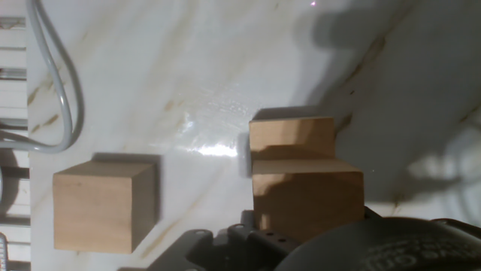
Input: Can the hand, opened 4.2 cm, get around the block located at [104, 191]? (yes/no)
Output: No.
Input: How far does the block located at [104, 191] lie from the point of view of this shot? Reply in plain English.
Output: The distance between the camera and the block located at [104, 191] comes out to 25.2 cm.
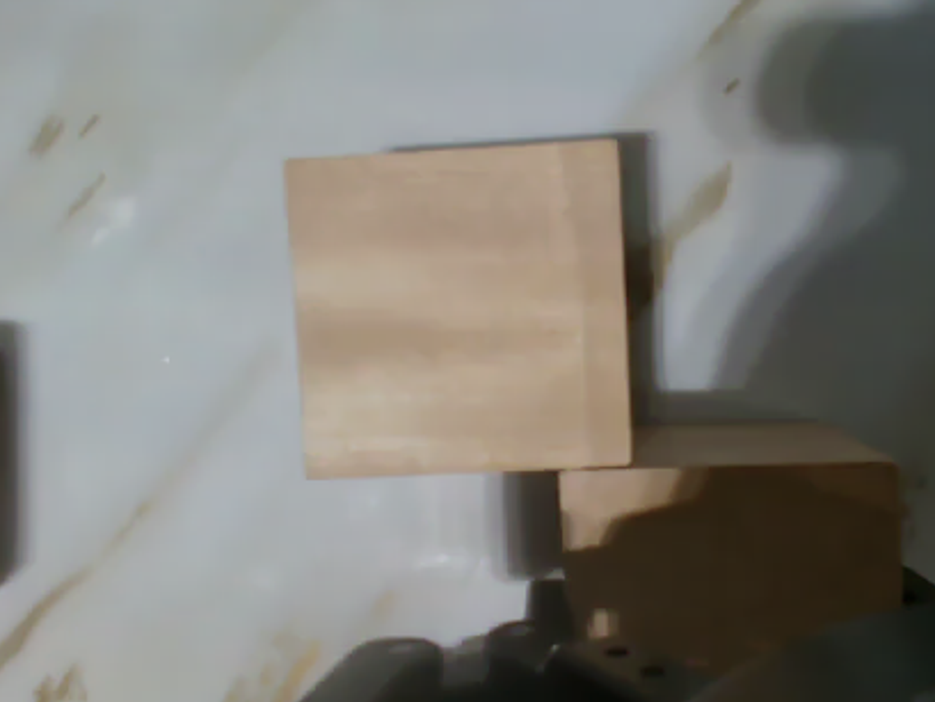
Input: How far does the block located at [458, 241] lie from the point of view of this shot? Reply in plain English.
Output: The distance between the camera and the block located at [458, 241] comes out to 19.0 cm.
